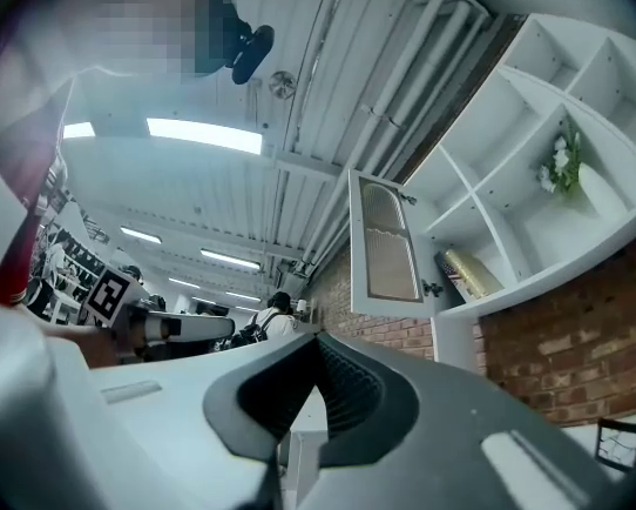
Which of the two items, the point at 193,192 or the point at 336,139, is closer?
the point at 336,139

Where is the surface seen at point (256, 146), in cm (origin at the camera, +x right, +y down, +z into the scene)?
(-51.2, -89.2, 127.9)

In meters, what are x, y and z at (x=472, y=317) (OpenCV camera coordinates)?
(0.604, 0.253, 0.547)

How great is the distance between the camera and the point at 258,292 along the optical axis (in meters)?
4.721

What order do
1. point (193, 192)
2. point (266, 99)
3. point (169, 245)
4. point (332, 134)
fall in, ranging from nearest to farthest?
point (266, 99), point (332, 134), point (193, 192), point (169, 245)

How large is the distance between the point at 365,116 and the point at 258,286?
4436 millimetres

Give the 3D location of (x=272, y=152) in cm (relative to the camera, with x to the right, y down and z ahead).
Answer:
(-45.4, -102.1, 158.5)

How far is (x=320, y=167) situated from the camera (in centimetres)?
169.2

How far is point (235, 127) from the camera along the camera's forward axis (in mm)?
1149

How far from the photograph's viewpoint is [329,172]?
1.693m

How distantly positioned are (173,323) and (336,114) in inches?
70.30

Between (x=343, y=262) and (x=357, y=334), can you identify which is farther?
(x=343, y=262)

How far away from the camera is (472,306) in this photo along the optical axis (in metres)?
0.386

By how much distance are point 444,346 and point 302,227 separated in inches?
99.55

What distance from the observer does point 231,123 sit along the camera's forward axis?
1.393 metres

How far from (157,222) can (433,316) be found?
4319 millimetres

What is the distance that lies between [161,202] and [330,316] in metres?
3.365

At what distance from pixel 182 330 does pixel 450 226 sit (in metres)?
0.787

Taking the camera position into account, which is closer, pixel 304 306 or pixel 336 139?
pixel 336 139

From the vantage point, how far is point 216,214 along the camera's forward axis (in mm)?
2669

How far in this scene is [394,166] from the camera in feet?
4.460

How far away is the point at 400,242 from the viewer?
2.048ft

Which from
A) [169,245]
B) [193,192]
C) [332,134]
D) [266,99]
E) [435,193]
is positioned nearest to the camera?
[435,193]
